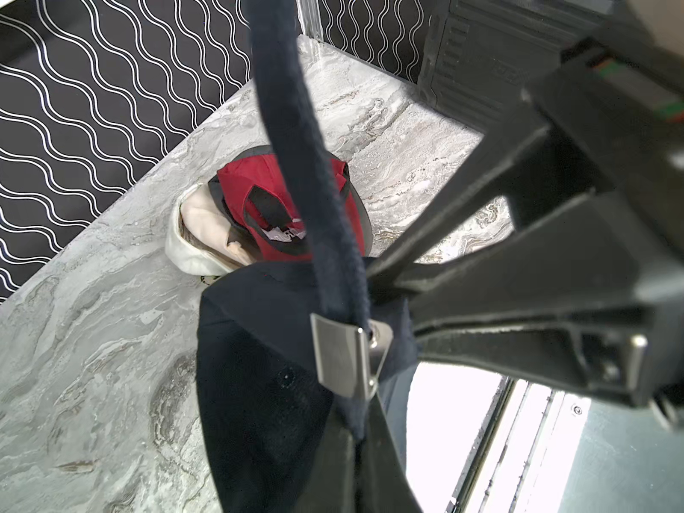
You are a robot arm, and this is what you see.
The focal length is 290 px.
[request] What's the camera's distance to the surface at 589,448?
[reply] 355 mm
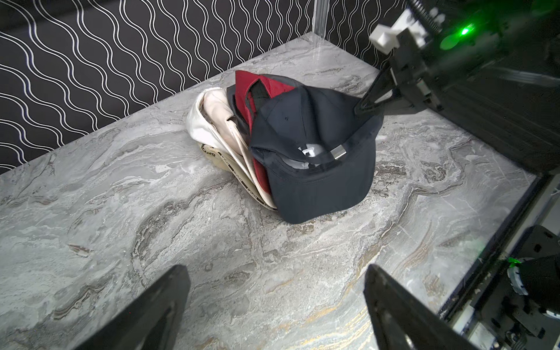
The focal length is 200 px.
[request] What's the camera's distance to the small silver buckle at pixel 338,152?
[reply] 287 mm
